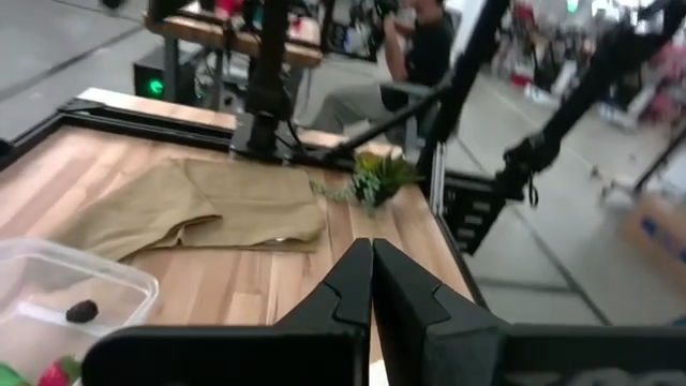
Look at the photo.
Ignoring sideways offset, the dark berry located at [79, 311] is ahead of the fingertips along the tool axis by 200mm.
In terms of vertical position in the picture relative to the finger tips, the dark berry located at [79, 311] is further down.
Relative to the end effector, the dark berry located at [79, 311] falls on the left.
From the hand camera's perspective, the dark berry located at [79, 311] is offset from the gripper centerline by 181mm down.
